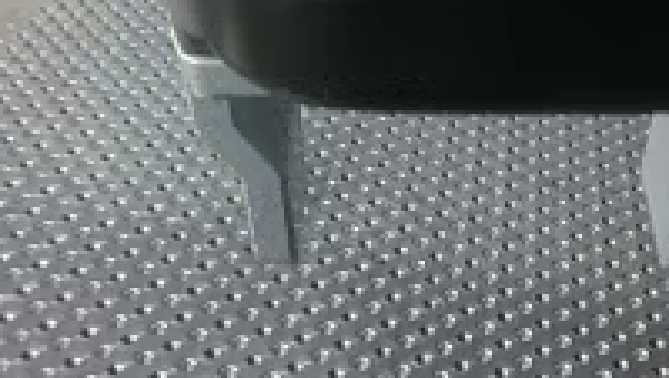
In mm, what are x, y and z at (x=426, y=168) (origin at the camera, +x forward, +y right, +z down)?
(629, 57, -12)

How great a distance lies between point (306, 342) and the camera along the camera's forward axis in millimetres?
501

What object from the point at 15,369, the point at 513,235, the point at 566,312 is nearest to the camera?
the point at 15,369

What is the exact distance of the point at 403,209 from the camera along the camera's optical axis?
59.3cm

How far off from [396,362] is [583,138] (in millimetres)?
255

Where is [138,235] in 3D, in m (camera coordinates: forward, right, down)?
(0.556, -0.105, 0.025)

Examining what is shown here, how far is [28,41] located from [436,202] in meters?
0.307

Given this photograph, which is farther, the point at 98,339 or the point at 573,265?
the point at 573,265

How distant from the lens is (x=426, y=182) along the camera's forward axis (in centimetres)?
61.8

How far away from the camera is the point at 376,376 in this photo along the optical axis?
19.17 inches

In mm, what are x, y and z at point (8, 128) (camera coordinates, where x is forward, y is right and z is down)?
(626, -195, -36)

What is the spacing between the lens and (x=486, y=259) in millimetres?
566

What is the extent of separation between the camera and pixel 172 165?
609 millimetres

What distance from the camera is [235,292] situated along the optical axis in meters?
0.527

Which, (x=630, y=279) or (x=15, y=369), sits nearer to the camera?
(x=15, y=369)

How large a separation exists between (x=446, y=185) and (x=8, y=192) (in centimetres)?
25.1

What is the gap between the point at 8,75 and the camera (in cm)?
67.1

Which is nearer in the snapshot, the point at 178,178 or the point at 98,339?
the point at 98,339

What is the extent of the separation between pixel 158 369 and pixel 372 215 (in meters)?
0.164

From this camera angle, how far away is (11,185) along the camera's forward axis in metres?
0.582

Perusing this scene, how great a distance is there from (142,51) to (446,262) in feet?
0.929

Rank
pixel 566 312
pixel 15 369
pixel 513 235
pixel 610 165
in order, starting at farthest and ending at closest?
pixel 610 165
pixel 513 235
pixel 566 312
pixel 15 369

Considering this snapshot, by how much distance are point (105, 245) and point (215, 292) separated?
0.068m
